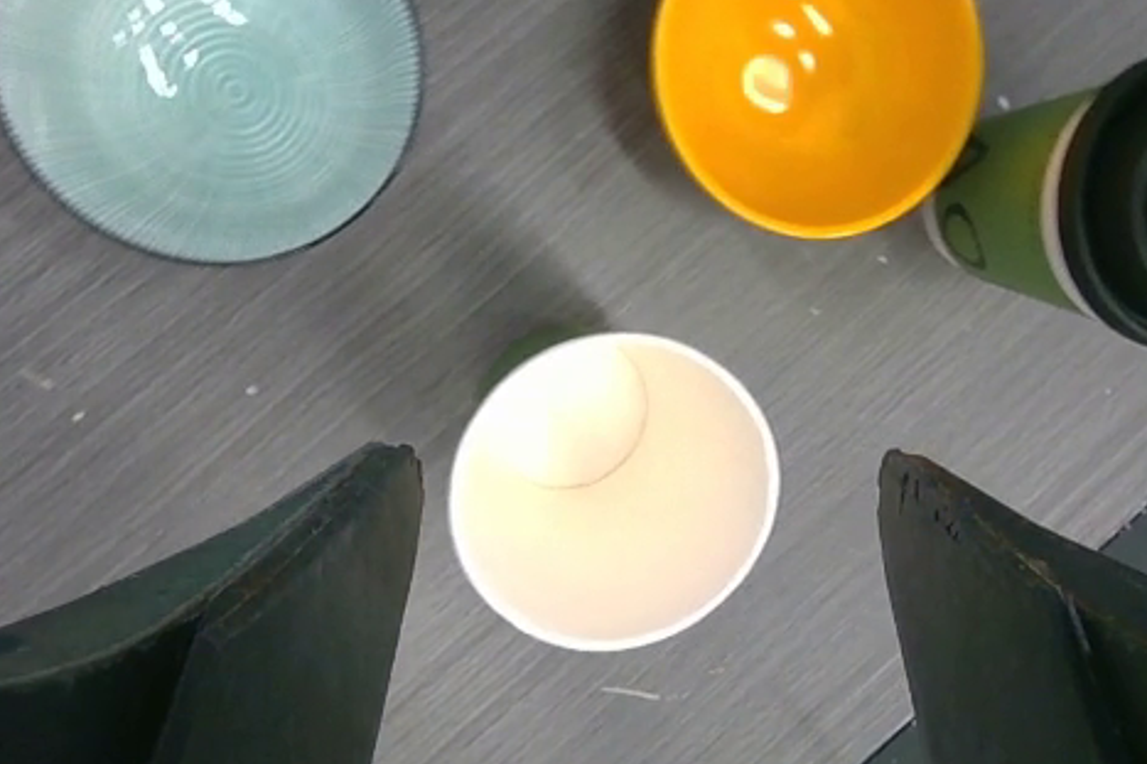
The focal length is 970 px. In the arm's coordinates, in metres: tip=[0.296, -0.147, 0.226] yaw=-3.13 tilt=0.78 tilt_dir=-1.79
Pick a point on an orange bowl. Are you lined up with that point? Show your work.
Orange bowl: pixel (816, 57)
Where the gripper would land if lowered vertically: (558, 364)
Offset right in the image ≈ 0.103 m
Offset up in the image ≈ 0.096 m
Image right, in the arm's axes = (cos(yaw), sin(yaw)) = (cos(-3.13), sin(-3.13)) = (-1.000, -0.012)
Image up, in the arm's axes = (-sin(yaw), cos(yaw)) = (0.012, -1.000)
Move = offset right × image right + offset up × image up = 0.103 × (-1.000, -0.012) + 0.096 × (0.012, -1.000) = (-0.102, -0.097) m
Target = tip + move = (0.296, -0.147) + (-0.102, -0.097) = (0.194, -0.244) m
Length of the move = √((-0.102)² + (-0.097)²) = 0.141 m
Lined up (within 0.02 m)? 0.141 ≥ 0.02, so no
